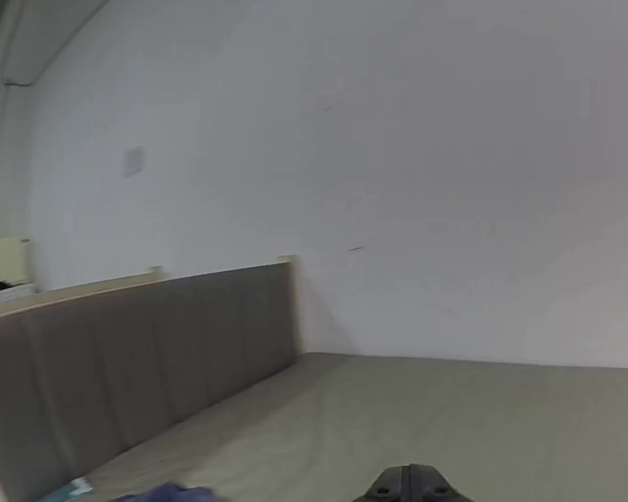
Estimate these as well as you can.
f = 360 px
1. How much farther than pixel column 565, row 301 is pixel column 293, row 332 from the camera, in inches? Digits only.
16.2
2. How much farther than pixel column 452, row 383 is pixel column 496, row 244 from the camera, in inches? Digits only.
5.5
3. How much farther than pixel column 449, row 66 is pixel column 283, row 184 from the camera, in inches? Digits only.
13.5
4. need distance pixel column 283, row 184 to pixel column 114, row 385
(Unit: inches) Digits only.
38.2
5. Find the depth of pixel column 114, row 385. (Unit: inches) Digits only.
27.9
